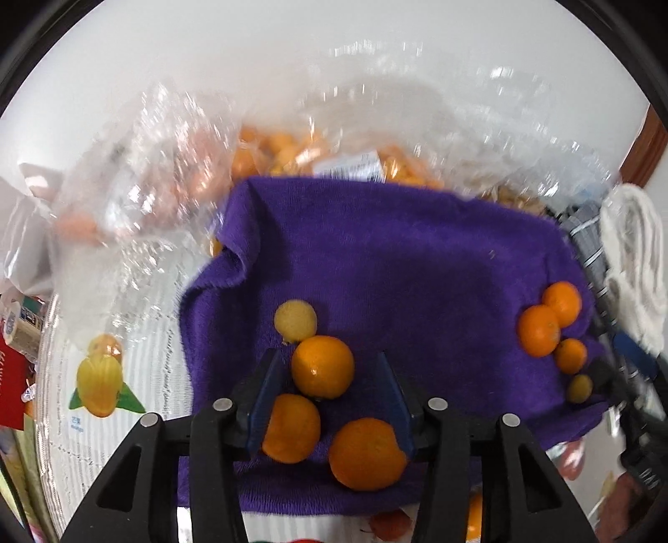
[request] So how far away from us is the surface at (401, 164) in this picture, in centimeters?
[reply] It's 19.2 cm away.
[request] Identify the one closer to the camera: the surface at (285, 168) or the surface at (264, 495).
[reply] It looks like the surface at (264, 495) is nearer.
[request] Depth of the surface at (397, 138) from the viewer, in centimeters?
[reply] About 19.0 cm.
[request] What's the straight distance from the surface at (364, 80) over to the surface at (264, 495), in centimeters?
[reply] ~30.2 cm
